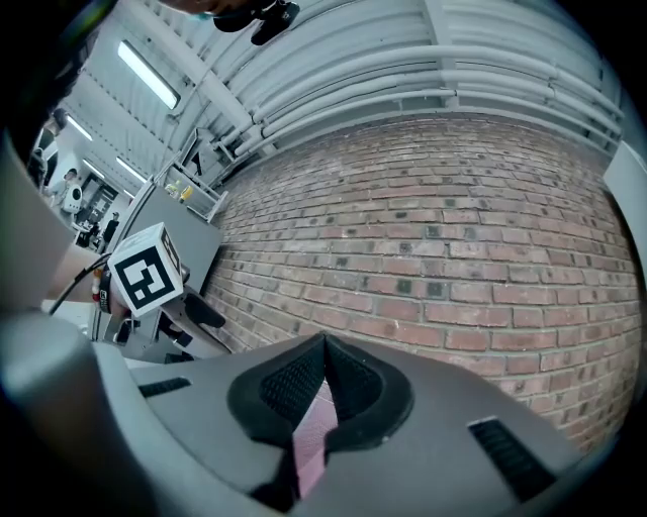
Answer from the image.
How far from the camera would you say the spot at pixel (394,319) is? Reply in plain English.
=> From the viewpoint of this photo, the spot at pixel (394,319) is 35.5 cm away.
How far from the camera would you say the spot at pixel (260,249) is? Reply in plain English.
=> From the viewpoint of this photo, the spot at pixel (260,249) is 72.8 cm away.
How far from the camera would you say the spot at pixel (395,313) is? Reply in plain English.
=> From the viewpoint of this photo, the spot at pixel (395,313) is 36.0 cm away.
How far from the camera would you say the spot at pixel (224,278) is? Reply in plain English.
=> From the viewpoint of this photo, the spot at pixel (224,278) is 78.2 cm away.
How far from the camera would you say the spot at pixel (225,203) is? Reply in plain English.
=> From the viewpoint of this photo, the spot at pixel (225,203) is 140.3 cm away.
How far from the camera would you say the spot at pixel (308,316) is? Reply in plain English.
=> From the viewpoint of this photo, the spot at pixel (308,316) is 46.2 cm away.
